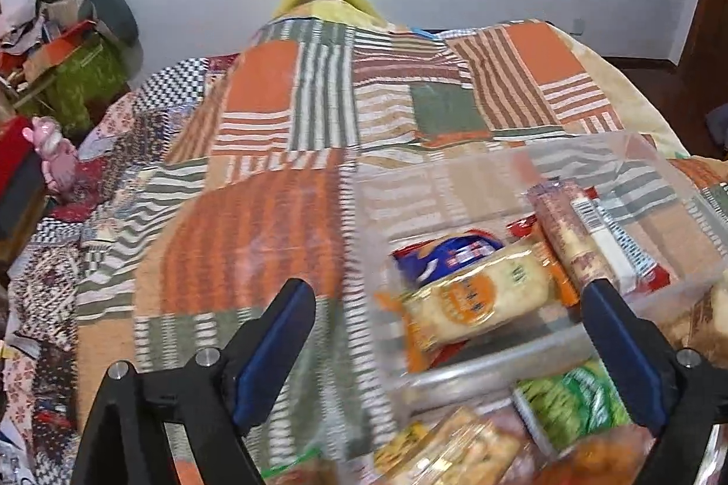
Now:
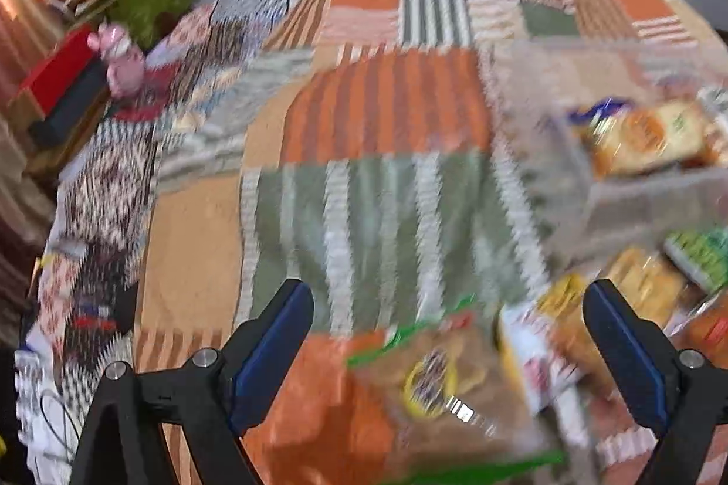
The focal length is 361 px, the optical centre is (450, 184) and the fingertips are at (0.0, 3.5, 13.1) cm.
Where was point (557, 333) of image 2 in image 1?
out of view
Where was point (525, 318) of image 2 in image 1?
[363, 470]
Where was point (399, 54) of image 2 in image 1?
[279, 168]
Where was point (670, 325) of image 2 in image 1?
out of view
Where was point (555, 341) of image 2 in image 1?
out of view
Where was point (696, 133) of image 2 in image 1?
[542, 279]
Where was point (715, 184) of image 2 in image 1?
[557, 346]
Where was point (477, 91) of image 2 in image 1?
[337, 219]
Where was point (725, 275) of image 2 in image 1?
[585, 424]
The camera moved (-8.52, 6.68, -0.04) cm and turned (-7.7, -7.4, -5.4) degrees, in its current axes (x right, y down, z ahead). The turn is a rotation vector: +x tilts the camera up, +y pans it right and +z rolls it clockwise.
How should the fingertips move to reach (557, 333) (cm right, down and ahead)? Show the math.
In image 1: out of view, so can't triangulate
Estimated depth ≈ 16.3 cm
Right of the camera ≈ 5.3 cm
Down from the camera ≈ 7.4 cm
From the fingertips = (right, down, depth) - fingertips = (5.3, 7.4, 16.3) - (0.0, 3.5, 13.1) = (5.3, 3.9, 3.2) cm
Is that point where the fingertips would close? no
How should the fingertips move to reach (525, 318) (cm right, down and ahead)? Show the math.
In image 1: (363, 470)
Lens distortion: too large to triangulate
Estimated depth ≈ 17.9 cm
Right of the camera ≈ 4.0 cm
Down from the camera ≈ 7.1 cm
From the fingertips = (right, down, depth) - fingertips = (4.0, 7.1, 17.9) - (0.0, 3.5, 13.1) = (4.0, 3.6, 4.8) cm
Is that point where the fingertips would close? no
